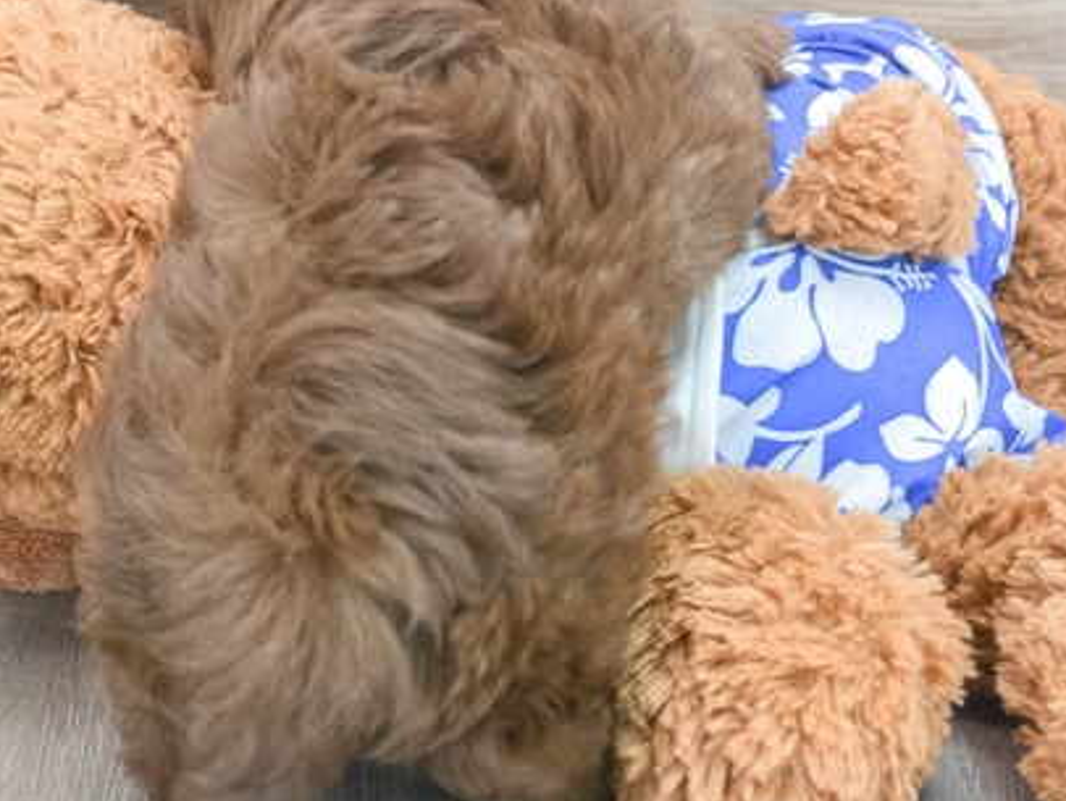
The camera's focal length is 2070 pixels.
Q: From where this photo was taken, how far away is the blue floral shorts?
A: The depth is 524mm.
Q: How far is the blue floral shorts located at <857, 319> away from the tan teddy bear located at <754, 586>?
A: ~82mm
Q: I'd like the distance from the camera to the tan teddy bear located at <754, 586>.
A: Maybe 482mm.
